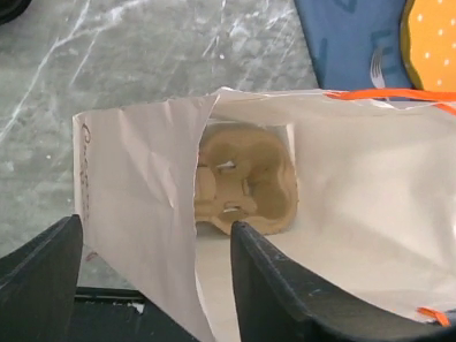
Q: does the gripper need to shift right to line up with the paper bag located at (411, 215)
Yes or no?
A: yes
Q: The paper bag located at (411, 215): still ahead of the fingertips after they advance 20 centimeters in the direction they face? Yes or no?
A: no
